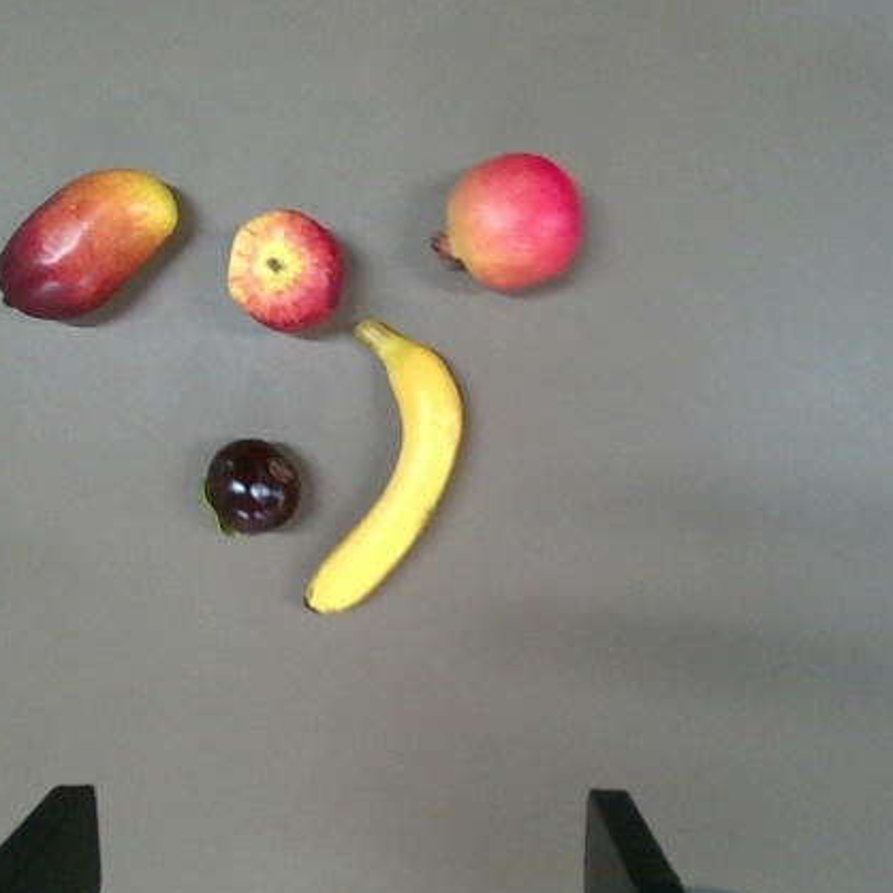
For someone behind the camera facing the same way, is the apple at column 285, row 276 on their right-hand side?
no
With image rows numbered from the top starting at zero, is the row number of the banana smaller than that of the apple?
no
